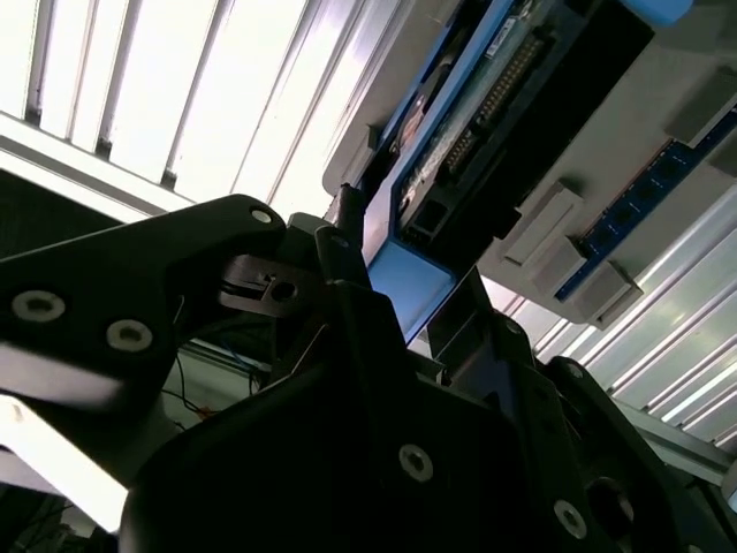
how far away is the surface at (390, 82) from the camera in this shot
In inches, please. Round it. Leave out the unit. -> 9
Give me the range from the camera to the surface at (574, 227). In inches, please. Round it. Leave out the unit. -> 11
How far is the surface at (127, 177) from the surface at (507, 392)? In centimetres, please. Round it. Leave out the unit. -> 27
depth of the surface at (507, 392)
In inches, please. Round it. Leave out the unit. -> 4
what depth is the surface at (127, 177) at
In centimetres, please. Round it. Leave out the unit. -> 28
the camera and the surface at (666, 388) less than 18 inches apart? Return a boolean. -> true
